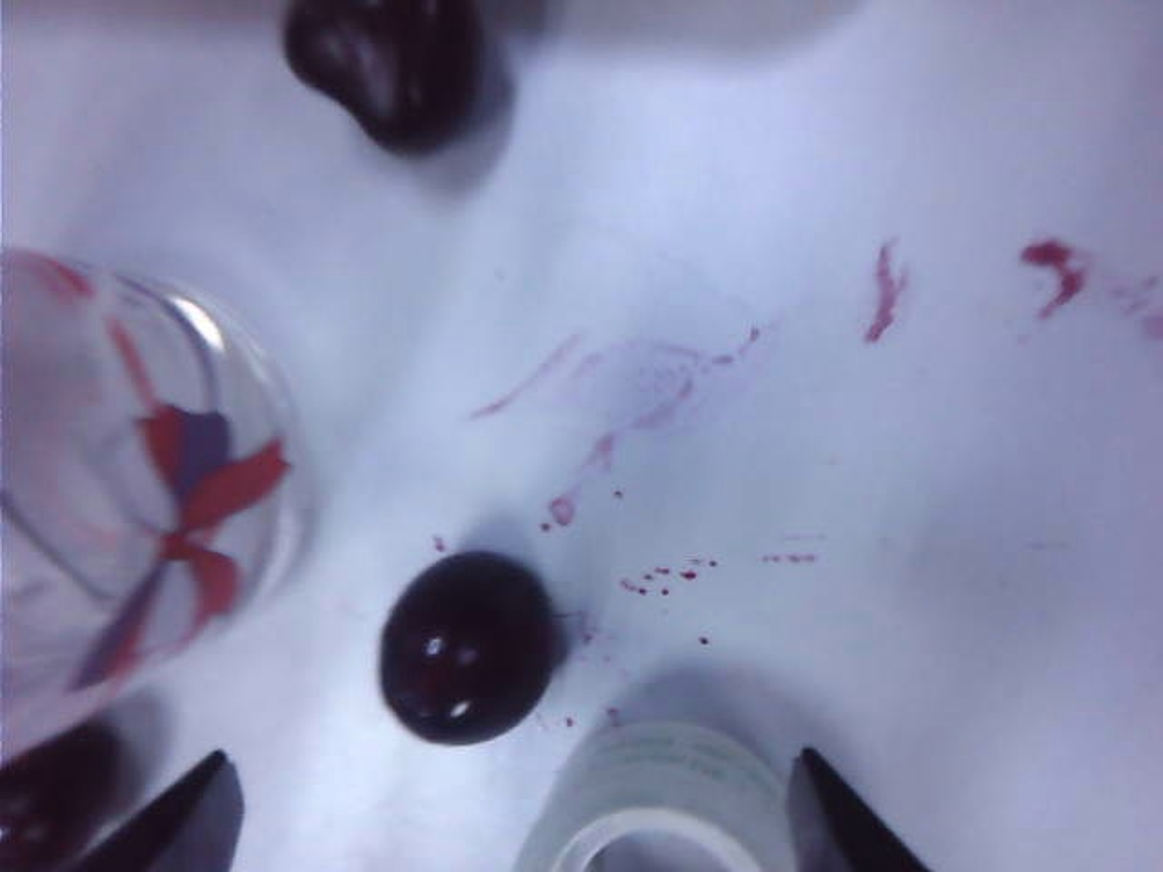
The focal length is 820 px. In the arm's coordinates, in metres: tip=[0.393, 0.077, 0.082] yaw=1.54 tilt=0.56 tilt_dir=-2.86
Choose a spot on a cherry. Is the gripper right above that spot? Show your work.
Cherry: at (469, 640)
Going straight down, the gripper lands at: (595, 646)
Gap right in the picture ≈ -0.015 m
Gap up in the picture ≈ 0.006 m
Picture right, in the arm's axes = (cos(yaw), sin(yaw)) = (cos(1.54), sin(1.54)) = (0.031, 1.000)
Picture up, in the arm's axes = (-sin(yaw), cos(yaw)) = (-1.000, 0.031)
Move = gap right × picture right + gap up × picture up = -0.015 × (0.031, 1.000) + 0.006 × (-1.000, 0.031) = (-0.006, -0.015) m
Target = tip + move = (0.393, 0.077) + (-0.006, -0.015) = (0.387, 0.062) m
Distance to move = √((-0.006)² + (-0.015)²) = 0.016 m
Lined up (within 0.02 m)? 0.016 < 0.02, so yes
